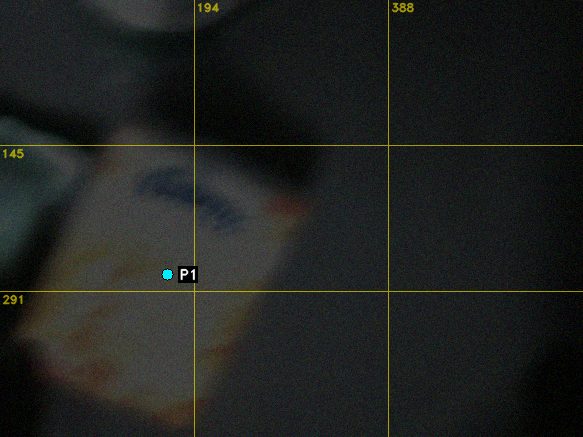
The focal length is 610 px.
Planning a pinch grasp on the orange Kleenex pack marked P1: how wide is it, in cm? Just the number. 5.2
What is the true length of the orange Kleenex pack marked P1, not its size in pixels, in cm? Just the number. 7.6
